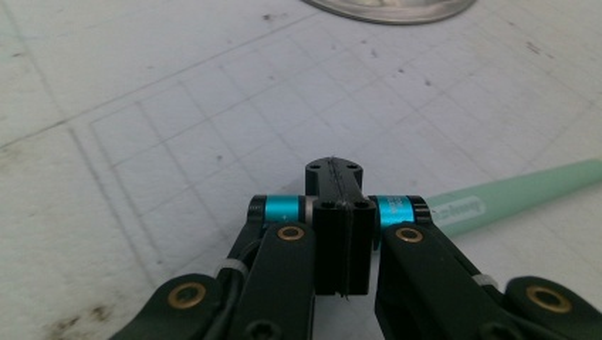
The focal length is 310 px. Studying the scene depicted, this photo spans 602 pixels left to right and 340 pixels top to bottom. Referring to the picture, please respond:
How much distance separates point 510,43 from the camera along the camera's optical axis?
17.1 centimetres

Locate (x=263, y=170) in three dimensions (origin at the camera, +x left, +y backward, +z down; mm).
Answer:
(15, -120, 0)

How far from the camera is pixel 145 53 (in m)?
0.145

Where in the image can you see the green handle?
[511, 197]

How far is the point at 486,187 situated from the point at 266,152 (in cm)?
9.0

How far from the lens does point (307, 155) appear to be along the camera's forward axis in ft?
0.410

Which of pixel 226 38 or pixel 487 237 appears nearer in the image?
pixel 487 237

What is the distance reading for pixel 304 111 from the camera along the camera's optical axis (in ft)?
0.445

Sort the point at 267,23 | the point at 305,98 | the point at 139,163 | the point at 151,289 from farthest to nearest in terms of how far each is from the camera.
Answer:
the point at 267,23
the point at 305,98
the point at 139,163
the point at 151,289

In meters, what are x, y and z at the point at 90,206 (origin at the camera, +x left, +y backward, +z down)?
(0.074, -0.108, 0.013)

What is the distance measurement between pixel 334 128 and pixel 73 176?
0.335ft

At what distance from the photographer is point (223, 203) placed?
11.2 centimetres

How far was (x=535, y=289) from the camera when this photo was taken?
0.043 meters

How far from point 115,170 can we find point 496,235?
144mm

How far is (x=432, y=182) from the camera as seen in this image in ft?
0.404

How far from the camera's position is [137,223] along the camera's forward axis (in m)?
0.106

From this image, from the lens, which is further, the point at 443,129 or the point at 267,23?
the point at 267,23

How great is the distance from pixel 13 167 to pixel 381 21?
7.04 inches
